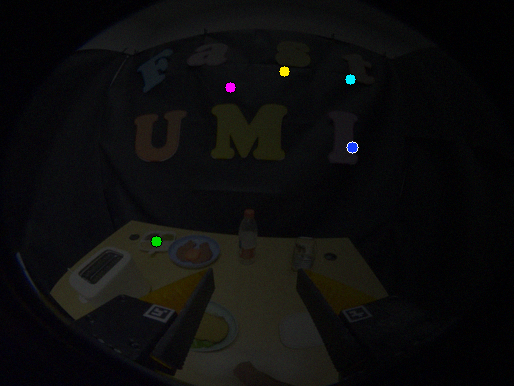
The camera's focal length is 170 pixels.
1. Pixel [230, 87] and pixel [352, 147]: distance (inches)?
about 28.1 in
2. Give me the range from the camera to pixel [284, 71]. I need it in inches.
about 26.9 in
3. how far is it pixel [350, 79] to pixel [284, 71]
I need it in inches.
about 14.9 in
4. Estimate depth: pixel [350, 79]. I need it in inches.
about 25.4 in
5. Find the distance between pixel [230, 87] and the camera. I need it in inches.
about 28.5 in
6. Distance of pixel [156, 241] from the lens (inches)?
about 24.9 in
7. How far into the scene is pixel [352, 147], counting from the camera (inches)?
about 30.1 in
